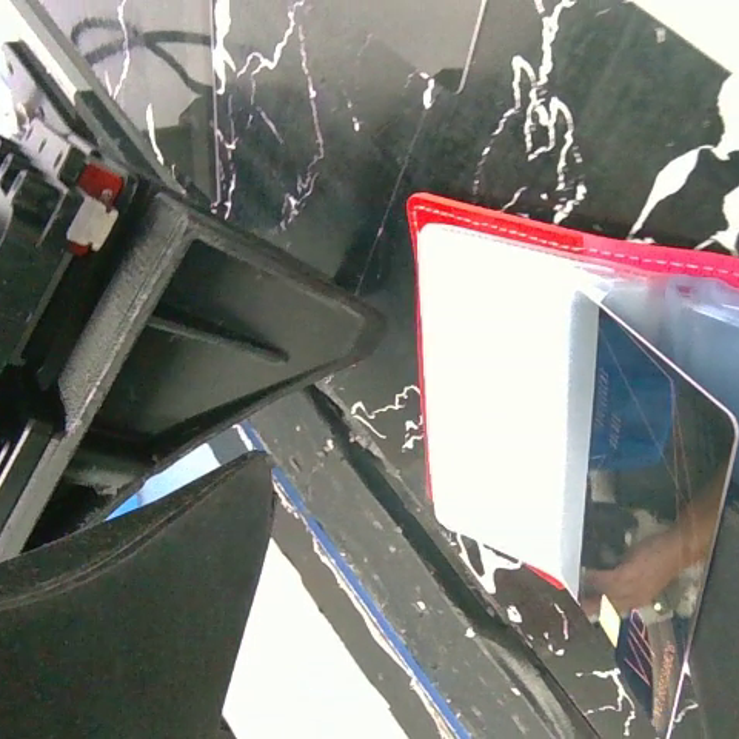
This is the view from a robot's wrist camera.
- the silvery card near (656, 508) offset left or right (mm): right by 39
